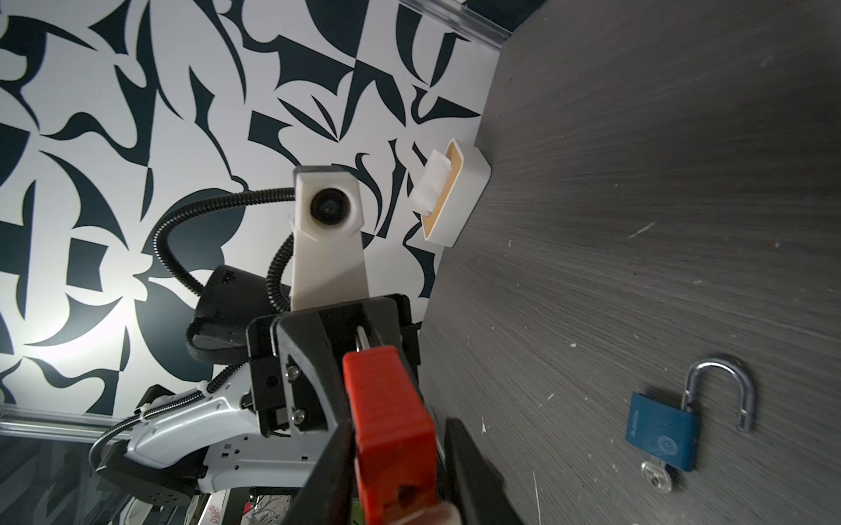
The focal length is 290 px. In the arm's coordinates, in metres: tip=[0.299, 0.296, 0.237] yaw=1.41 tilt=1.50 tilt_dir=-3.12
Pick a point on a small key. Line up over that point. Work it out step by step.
Small key: pixel (655, 477)
Spot straight below the gripper: right of the picture
Error right in the picture ≈ -0.060 m
Error up in the picture ≈ 0.031 m
Picture right, in the arm's axes = (cos(yaw), sin(yaw)) = (cos(1.41), sin(1.41)) = (0.160, 0.987)
Picture up, in the arm's axes = (-sin(yaw), cos(yaw)) = (-0.987, 0.160)
Move = error right * picture right + error up * picture up = -0.060 * (0.160, 0.987) + 0.031 * (-0.987, 0.160) = (-0.040, -0.054) m
New position = tip + move = (0.299, 0.296) + (-0.040, -0.054) = (0.259, 0.242) m
Length of the move = sqrt((-0.040)^2 + (-0.054)^2) = 0.067 m
Already lined up (within 0.02 m)? 0.067 >= 0.02, so no
